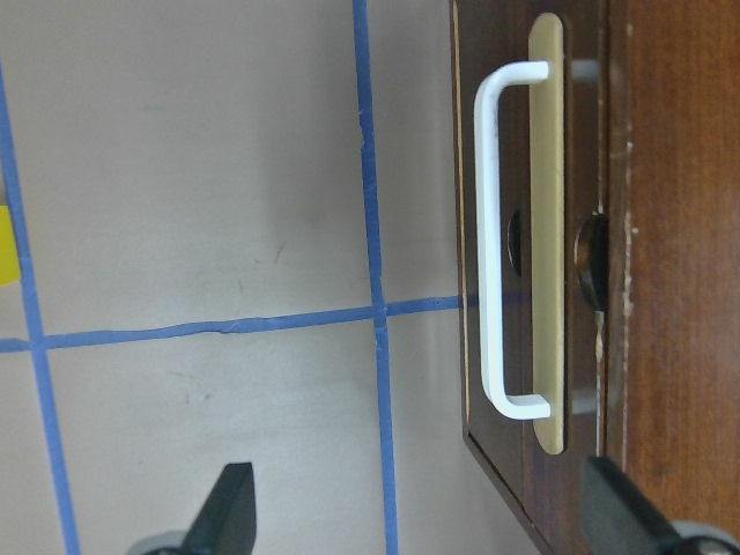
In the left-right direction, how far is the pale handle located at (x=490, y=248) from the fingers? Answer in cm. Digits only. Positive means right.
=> 4.4
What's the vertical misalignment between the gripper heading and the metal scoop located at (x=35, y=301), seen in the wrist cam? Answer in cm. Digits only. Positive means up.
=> not found
